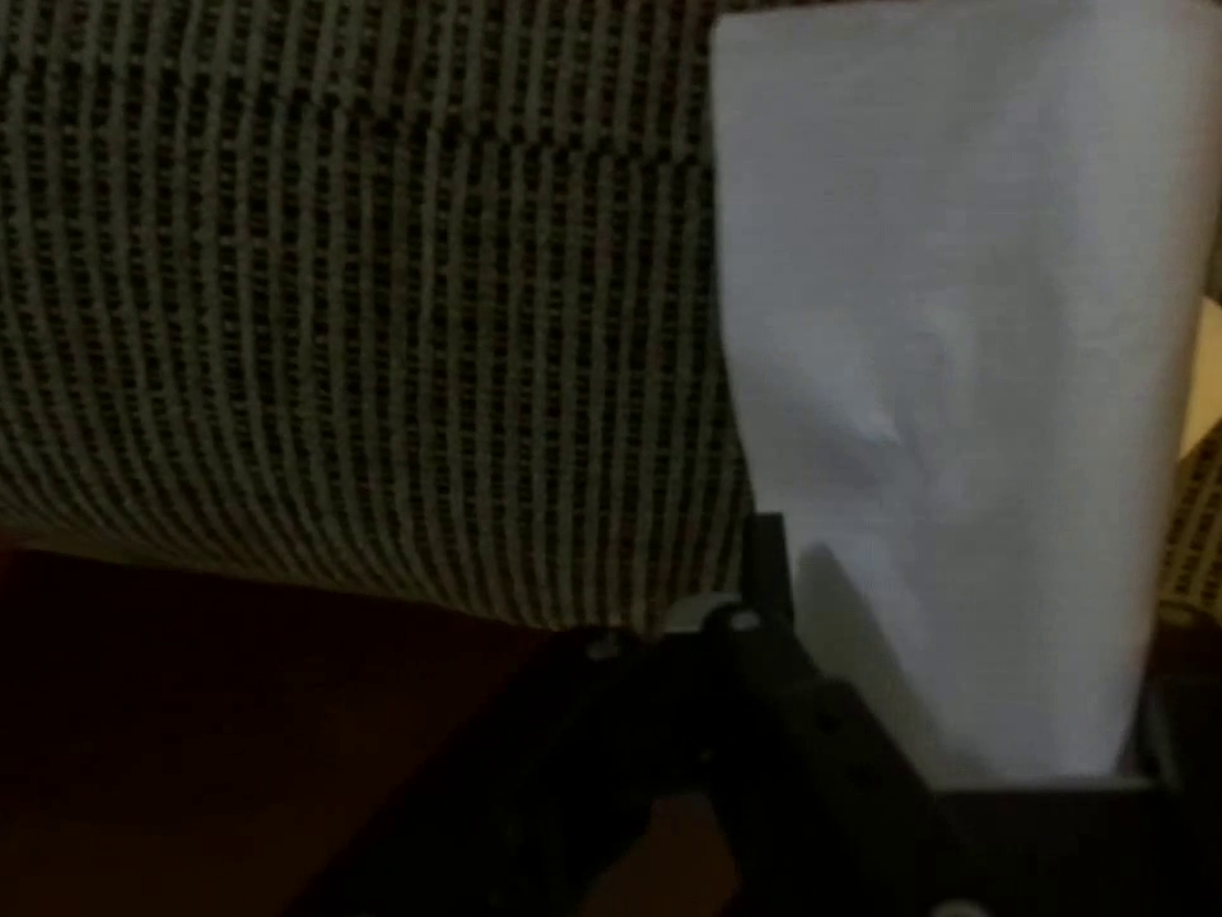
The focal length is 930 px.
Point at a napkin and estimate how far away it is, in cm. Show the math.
Position in the image: (975, 279)
Opposite edges: (731, 394), (1184, 394)
Apparent span = 1184 − 731 = 453 px
Actual span ≈ 6.8 cm
Distance from the camera = focal length × actual span / apparent span = 930 × 6.8 / 453 = 14.0 cm
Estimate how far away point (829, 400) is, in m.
0.148
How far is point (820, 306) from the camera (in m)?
0.147
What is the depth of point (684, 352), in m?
0.167
